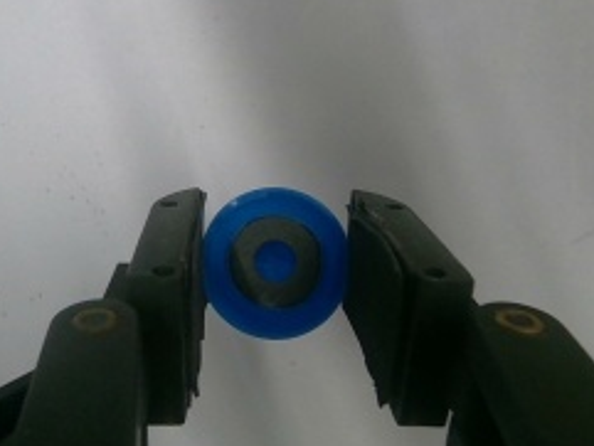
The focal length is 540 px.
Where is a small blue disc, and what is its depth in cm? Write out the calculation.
Pixel: (264, 321)
Edge pixels: (274, 188), (274, 338)
Size in the image = 338 - 188 = 150 px
True size: about 2.9 cm
Distance from the camera = focal length * true size / size in the image = 540 * 2.9 / 150 = 10.4 cm
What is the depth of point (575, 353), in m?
0.06
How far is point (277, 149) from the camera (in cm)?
15.2
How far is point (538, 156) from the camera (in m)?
0.16
